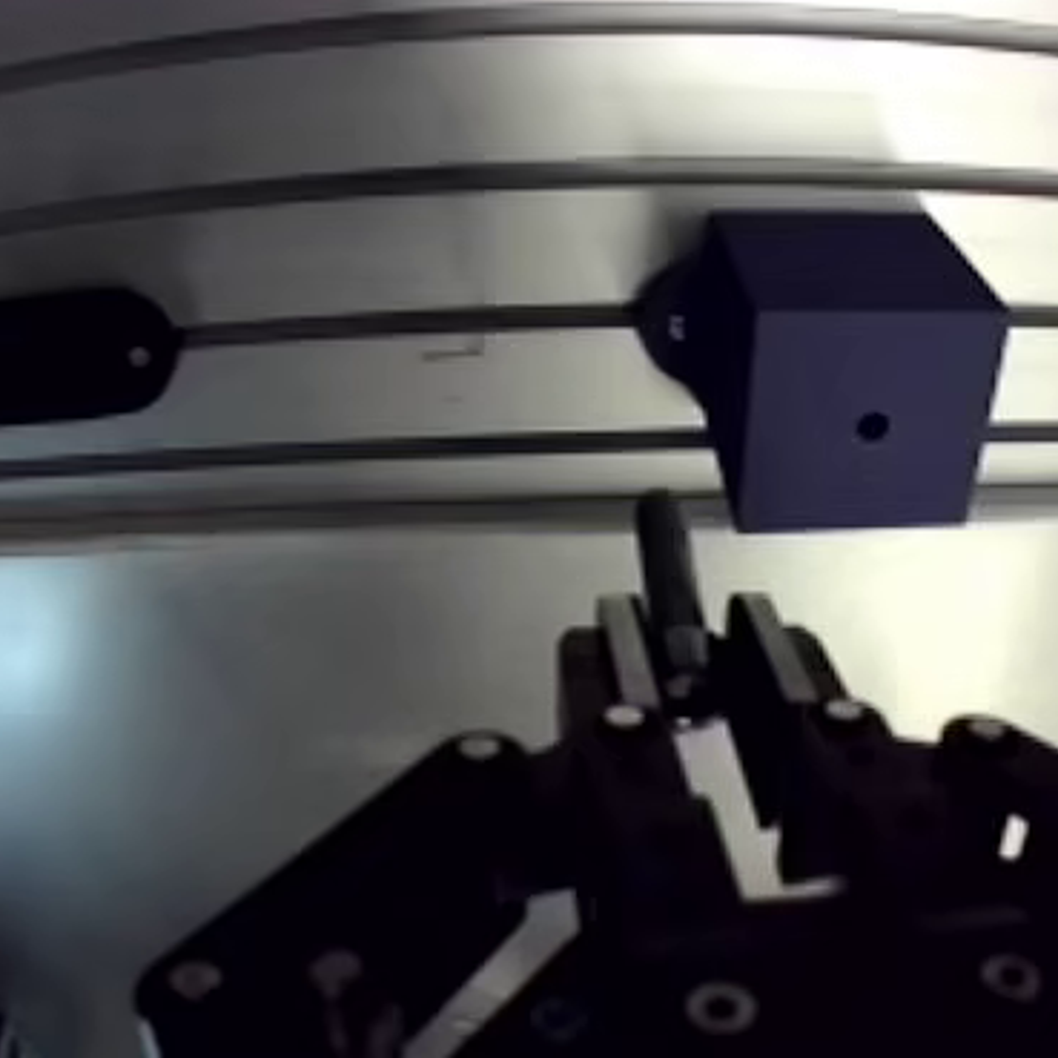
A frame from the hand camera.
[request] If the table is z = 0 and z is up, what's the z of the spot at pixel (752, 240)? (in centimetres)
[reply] Its height is 2.4 centimetres.
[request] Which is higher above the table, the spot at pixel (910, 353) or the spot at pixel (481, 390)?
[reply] The spot at pixel (910, 353) is higher.
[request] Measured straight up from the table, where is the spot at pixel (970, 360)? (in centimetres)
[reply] It's 6.8 centimetres up.
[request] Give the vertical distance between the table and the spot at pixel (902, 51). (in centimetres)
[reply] Its height is 0.0 centimetres.
